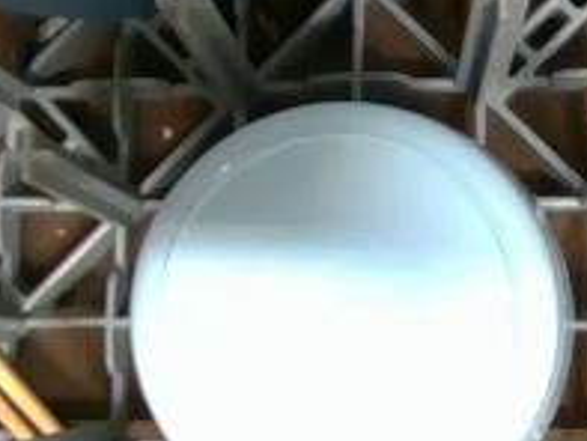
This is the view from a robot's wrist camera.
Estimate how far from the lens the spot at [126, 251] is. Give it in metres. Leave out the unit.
0.30
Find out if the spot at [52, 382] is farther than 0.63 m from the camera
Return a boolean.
false
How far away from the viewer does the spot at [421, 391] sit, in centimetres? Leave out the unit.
22
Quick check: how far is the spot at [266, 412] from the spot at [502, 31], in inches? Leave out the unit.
4
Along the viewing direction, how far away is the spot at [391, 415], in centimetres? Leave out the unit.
22
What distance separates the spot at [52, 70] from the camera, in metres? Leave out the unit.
0.32
